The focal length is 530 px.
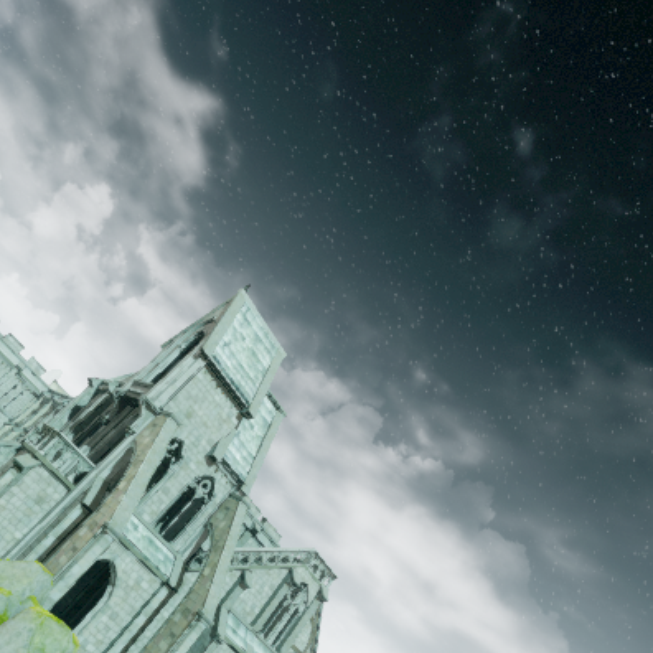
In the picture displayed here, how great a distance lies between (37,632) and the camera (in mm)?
15079

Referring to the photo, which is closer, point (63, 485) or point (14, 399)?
point (63, 485)

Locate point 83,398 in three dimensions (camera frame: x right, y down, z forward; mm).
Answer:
(-16703, 5117, 34646)

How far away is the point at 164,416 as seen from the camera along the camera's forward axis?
27.0 meters

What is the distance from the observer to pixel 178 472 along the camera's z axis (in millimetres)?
28474

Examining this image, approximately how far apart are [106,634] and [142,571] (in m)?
3.31

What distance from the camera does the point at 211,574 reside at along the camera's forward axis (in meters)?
25.8

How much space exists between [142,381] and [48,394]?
111ft

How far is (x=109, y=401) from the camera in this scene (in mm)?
32644

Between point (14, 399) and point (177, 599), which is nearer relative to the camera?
point (177, 599)

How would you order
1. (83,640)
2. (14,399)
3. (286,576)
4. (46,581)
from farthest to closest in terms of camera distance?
(14,399)
(286,576)
(83,640)
(46,581)

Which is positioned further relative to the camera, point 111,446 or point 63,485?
point 111,446

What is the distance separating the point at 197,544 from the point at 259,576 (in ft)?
20.9

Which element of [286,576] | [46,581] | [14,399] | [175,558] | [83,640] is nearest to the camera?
[46,581]

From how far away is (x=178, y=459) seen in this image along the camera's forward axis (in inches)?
1123

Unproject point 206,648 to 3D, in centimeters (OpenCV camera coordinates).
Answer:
(-692, 1862, 2856)

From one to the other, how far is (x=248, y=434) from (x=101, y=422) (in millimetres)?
9188

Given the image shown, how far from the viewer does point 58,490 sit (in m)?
24.5

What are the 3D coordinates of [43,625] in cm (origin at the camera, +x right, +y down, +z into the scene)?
(-888, 945, 1531)

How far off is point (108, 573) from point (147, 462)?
396 inches

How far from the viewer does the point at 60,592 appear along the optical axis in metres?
19.6

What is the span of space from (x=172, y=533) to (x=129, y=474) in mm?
8807

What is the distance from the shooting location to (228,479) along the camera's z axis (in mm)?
30583
